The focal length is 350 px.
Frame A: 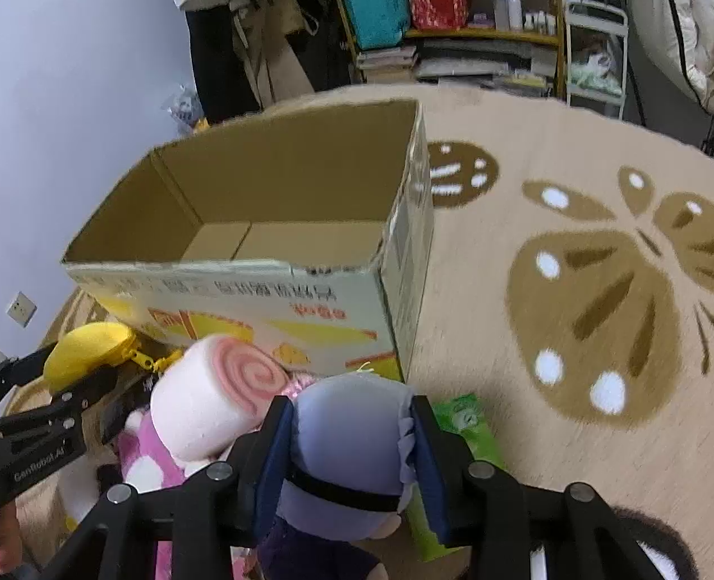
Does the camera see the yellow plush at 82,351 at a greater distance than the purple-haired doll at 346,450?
yep
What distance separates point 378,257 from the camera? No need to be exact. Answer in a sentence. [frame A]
By my estimate, point 378,257 is 118 millimeters from the camera.
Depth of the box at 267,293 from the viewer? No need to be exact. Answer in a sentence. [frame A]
Measured from the camera, the box at 267,293 is 141 millimeters away.
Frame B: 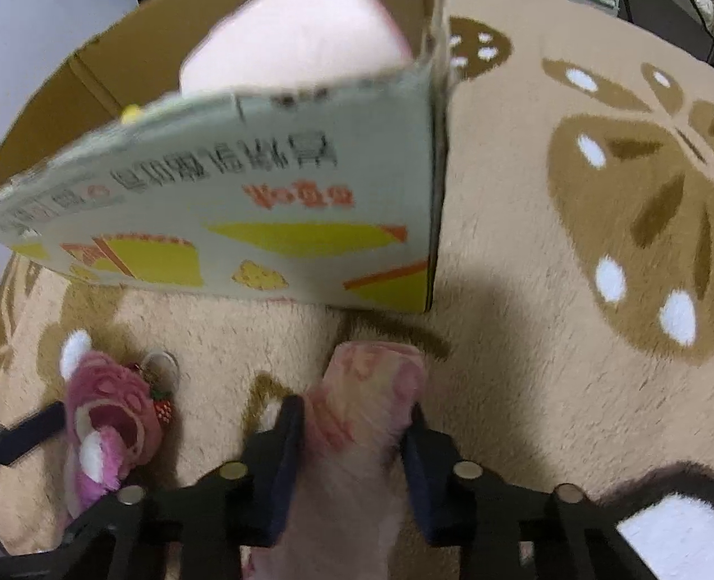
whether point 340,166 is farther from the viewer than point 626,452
nope
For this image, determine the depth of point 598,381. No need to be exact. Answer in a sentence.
From the lens, point 598,381 is about 115 millimeters away.
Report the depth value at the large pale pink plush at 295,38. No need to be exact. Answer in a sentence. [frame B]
The large pale pink plush at 295,38 appears at a camera distance of 54 millimeters.
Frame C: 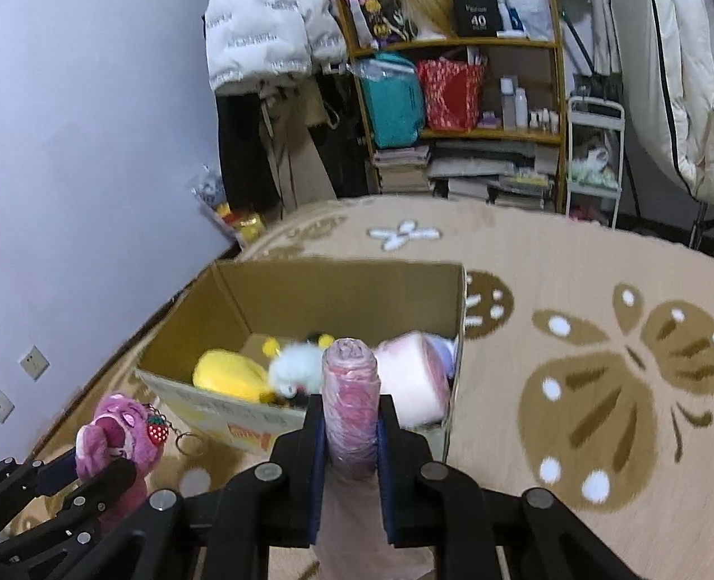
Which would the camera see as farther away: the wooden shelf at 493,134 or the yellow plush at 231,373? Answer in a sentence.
Of the wooden shelf at 493,134 and the yellow plush at 231,373, the more remote from the camera is the wooden shelf.
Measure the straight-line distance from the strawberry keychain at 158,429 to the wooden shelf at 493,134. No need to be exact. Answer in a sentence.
In the real scene, the strawberry keychain at 158,429 and the wooden shelf at 493,134 are separated by 1168 millimeters, point to point.
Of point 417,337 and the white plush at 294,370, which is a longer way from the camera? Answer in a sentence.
As for point 417,337 and the white plush at 294,370, the farther away is the white plush at 294,370.
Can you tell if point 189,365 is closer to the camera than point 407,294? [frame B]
nope
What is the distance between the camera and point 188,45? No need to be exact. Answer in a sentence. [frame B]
Point 188,45 is at a depth of 156 millimeters.
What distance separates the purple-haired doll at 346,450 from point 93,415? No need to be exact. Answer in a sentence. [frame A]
The purple-haired doll at 346,450 and point 93,415 are 267 millimeters apart.
